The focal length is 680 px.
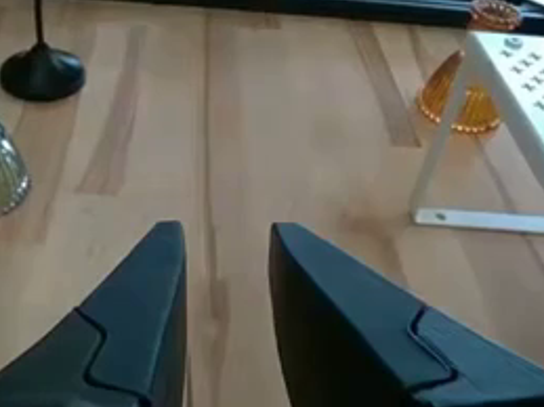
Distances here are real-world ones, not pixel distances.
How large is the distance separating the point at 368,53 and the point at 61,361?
611 mm

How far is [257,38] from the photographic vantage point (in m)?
0.634

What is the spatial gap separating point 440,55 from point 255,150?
24.9cm

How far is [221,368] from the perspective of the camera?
1.205 feet

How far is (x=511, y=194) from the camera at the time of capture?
0.519 meters

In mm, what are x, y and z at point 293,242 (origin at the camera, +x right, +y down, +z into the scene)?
(3, 5, 99)

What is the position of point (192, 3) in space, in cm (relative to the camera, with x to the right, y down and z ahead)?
(-8.0, -19.9, 65.9)

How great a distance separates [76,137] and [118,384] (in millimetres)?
448

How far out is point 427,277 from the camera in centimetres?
44.3

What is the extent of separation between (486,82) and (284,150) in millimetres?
177

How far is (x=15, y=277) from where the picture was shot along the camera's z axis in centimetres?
38.3

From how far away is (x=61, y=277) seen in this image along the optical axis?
15.33 inches

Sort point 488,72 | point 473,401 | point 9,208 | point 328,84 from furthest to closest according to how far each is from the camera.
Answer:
point 328,84, point 9,208, point 488,72, point 473,401

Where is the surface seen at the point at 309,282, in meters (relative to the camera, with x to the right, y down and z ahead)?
(0.004, 0.010, 0.087)

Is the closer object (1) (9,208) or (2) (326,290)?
(2) (326,290)

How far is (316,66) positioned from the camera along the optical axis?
61.0 centimetres

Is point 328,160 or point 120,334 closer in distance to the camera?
point 120,334

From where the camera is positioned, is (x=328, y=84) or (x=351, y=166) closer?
(x=351, y=166)

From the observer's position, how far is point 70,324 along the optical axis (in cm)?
7.1

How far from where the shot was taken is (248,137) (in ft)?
1.699

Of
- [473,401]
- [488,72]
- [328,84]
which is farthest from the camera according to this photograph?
[328,84]

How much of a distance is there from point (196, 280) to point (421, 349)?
34.3 cm

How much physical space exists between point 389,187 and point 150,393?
45.1cm
